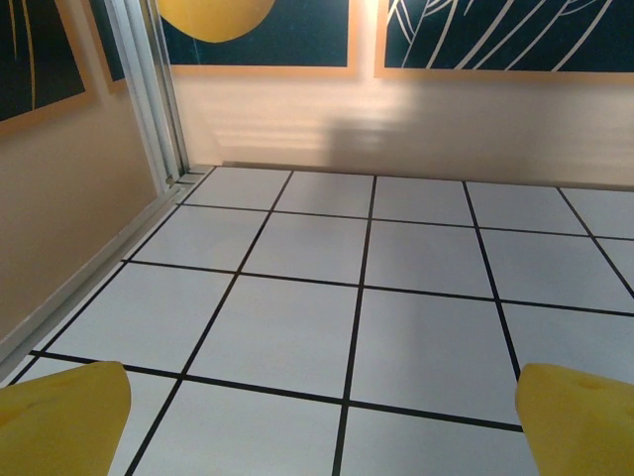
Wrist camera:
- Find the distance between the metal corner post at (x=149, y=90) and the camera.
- 46.8 centimeters
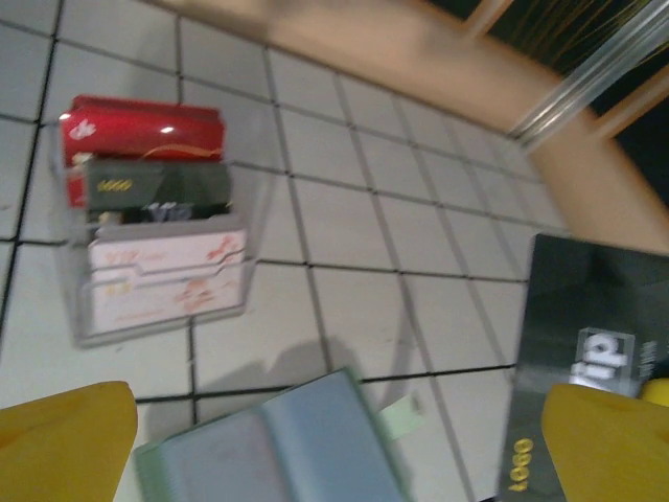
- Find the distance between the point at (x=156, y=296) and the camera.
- 24.7 centimeters
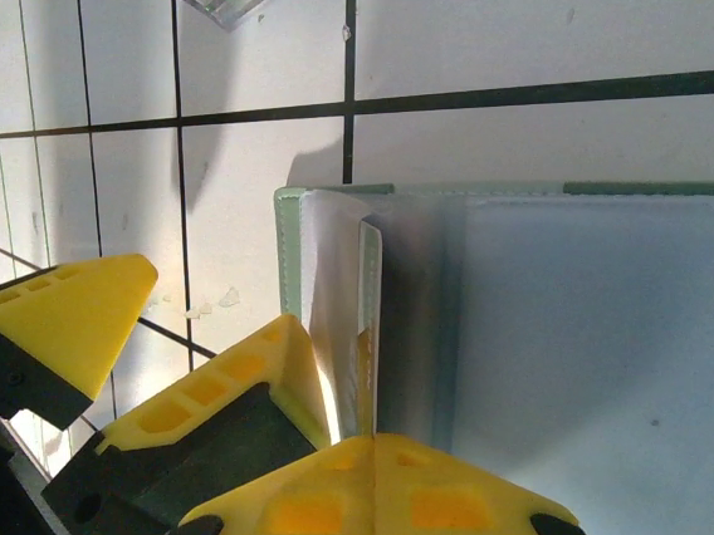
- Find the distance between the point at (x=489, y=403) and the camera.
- 11.3 centimeters
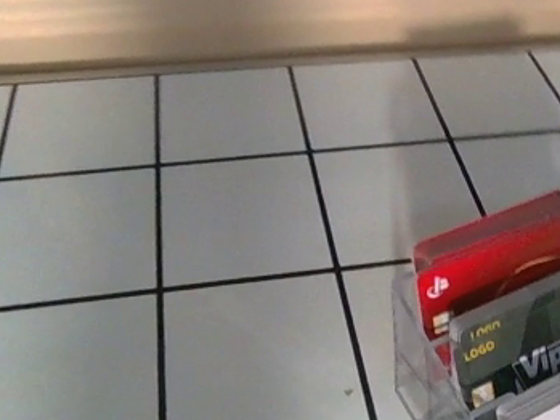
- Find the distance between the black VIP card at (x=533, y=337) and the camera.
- 26.9 centimeters
